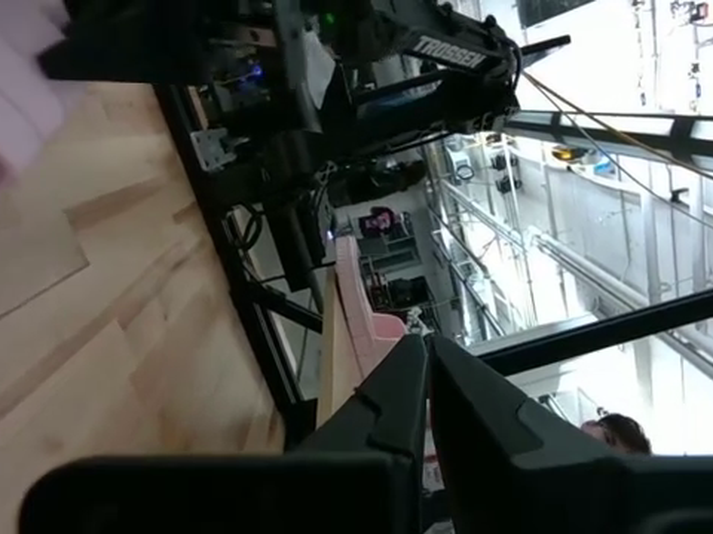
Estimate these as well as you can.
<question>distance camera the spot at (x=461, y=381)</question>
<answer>Roughly 7.9 centimeters.</answer>
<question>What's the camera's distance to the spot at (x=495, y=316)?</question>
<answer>Roughly 428.3 centimeters.</answer>
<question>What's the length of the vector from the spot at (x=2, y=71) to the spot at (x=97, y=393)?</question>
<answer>Roughly 21.2 centimeters.</answer>
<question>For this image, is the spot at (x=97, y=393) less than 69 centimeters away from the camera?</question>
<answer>Yes.</answer>
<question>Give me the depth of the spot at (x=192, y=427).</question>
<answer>Roughly 45.8 centimeters.</answer>
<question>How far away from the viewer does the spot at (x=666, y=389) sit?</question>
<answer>Roughly 326.1 centimeters.</answer>
